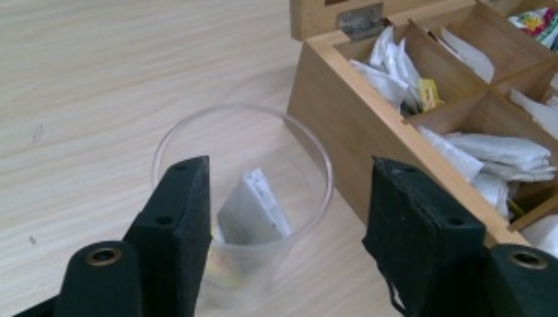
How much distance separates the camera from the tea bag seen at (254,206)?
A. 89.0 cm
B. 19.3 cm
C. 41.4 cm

B

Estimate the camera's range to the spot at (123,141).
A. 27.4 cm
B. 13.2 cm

A

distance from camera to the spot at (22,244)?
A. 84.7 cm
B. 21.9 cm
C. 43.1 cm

B

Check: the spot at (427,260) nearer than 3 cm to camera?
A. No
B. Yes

A

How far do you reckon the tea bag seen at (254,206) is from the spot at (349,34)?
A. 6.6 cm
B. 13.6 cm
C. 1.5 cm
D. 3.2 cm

B

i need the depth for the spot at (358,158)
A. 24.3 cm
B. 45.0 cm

A

